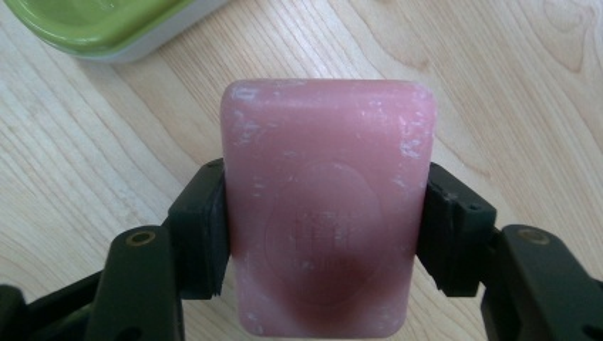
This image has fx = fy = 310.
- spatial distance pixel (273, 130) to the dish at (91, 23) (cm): 7.2
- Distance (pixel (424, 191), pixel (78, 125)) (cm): 14.1
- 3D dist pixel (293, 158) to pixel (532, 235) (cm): 5.7
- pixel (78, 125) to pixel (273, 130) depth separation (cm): 6.2
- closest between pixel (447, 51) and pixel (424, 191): pixel (424, 191)
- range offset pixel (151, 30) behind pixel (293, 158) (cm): 2.7
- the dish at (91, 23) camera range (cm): 9.4
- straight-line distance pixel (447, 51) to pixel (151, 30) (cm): 11.9
